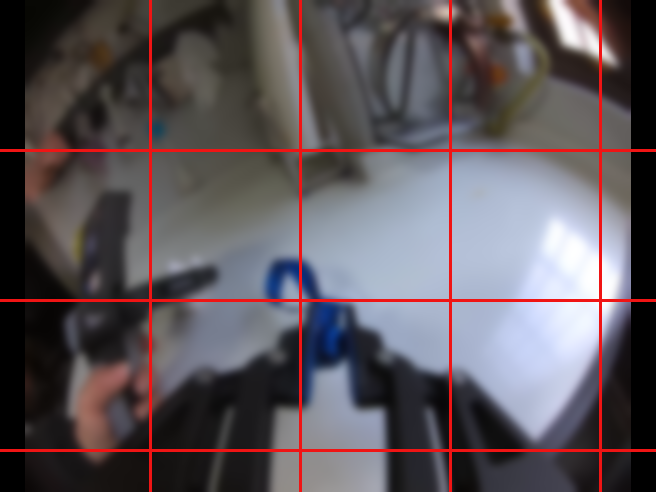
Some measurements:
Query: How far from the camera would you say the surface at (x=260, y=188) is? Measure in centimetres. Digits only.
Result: 41.5
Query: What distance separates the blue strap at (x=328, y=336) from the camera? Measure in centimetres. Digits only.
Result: 10.3
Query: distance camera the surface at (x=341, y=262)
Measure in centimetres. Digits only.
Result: 21.4
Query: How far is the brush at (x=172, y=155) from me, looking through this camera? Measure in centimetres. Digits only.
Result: 38.2
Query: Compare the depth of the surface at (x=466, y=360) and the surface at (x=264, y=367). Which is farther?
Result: surface at (x=466, y=360)
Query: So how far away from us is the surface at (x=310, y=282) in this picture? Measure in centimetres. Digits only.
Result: 14.8
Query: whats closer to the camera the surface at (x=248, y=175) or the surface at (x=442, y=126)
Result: surface at (x=442, y=126)
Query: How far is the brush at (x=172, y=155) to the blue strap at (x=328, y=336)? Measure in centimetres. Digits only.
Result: 50.6
